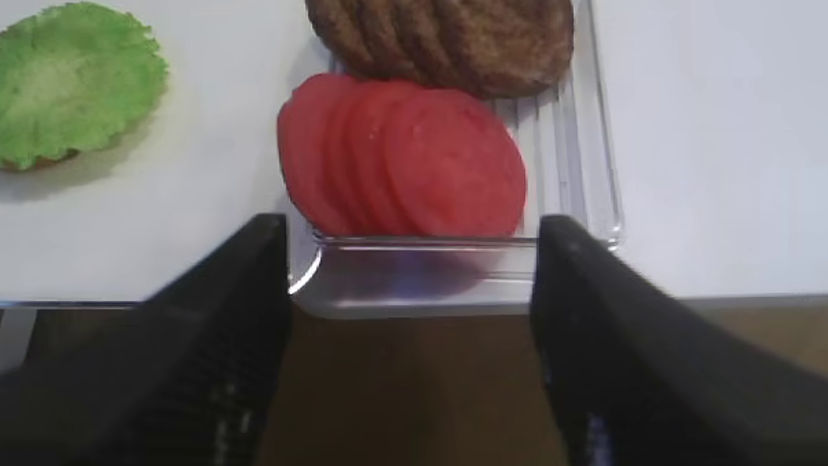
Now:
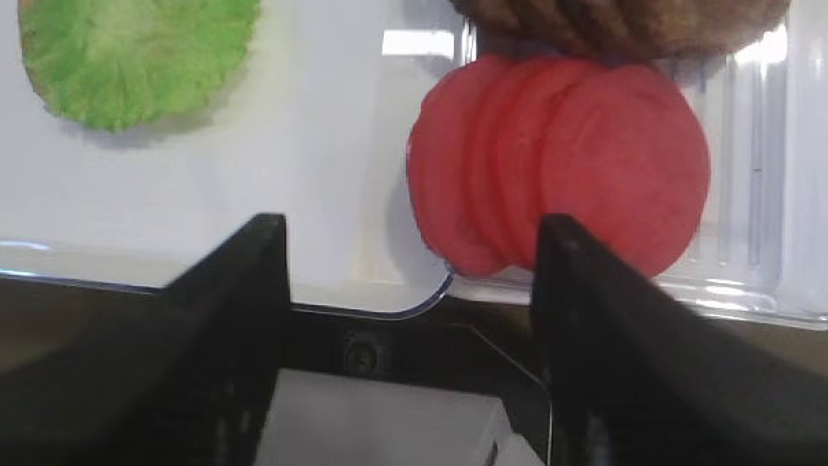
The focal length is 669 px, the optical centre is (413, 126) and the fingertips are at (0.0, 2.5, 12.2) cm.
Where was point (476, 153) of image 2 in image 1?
[332, 132]
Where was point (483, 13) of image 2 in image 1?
[343, 42]
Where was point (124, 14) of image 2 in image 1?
[47, 83]
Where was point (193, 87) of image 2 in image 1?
[99, 132]
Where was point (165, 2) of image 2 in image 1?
[86, 74]
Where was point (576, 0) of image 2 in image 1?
[411, 33]
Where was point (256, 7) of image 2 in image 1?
[164, 80]
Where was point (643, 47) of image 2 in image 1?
[462, 76]
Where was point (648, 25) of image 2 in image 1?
[461, 50]
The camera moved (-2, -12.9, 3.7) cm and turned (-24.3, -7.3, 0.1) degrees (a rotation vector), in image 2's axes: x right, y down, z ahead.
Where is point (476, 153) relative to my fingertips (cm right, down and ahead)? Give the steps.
In image 1: (332, 132)
Lens distortion: small
Corrected for the turn = (332, 132) rotated by (24.3, 7.3, -0.1) degrees = (415, -168)
Disparity in y = -168 - 153 = -321 px
Pixels from centre = -168 - 126 = -294 px
Depth = (focal length * move down - pixels from centre * move ahead) / disparity = (669 * (-12.9) - (-294) * 3.7) / (-321) = (-8630.1 - (-1087.8)) / (-321) = -7542.3 / (-321) = 23.5 cm
Right of the camera = (x - centre x) * depth / focal length = (476 - 413) * 23.5 / 669 = 2.2 cm
Down from the camera = (y - centre y) * depth / focal length = (153 - 126) * 23.5 / 669 = 0.9 cm
Offset = (right, down, depth) - fingertips = (2.2, 0.9, 23.5) - (0.0, 2.5, 12.2) = (2.2, -1.6, 11.3) cm
Between the fingers? no
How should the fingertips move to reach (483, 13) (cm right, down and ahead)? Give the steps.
In image 1: (343, 42)
Lens distortion: small
Corrected for the turn = (343, 42) rotated by (24.3, 7.3, -0.1) degrees = (425, -282)
Disparity in y = -282 - 13 = -295 px
Pixels from centre = -282 - 126 = -408 px
Depth = (focal length * move down - pixels from centre * move ahead) / disparity = (669 * (-12.9) - (-408) * 3.7) / (-295) = (-8630.1 - (-1509.6)) / (-295) = -7120.5 / (-295) = 24.1 cm
Right of the camera = (x - centre x) * depth / focal length = (483 - 413) * 24.1 / 669 = 2.5 cm
Down from the camera = (y - centre y) * depth / focal length = (13 - 126) * 24.1 / 669 = -4.1 cm
Offset = (right, down, depth) - fingertips = (2.5, -4.1, 24.1) - (0.0, 2.5, 12.2) = (2.5, -6.6, 11.9) cm
Between the fingers? no
